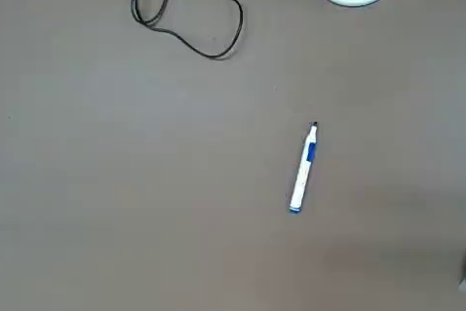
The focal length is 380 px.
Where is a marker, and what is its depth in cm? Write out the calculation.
Pixel: (310, 141)
Opposite edges: (293, 213), (316, 122)
Size in the image = √((316 − 293)² + (213 − 122)²) = 94 px
Real size ≈ 13.8 cm
Depth = focal length × real size ÷ size in the image = 380 × 13.8 ÷ 94 = 55.8 cm
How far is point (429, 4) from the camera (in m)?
0.518
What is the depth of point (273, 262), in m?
0.592
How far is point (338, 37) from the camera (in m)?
0.533
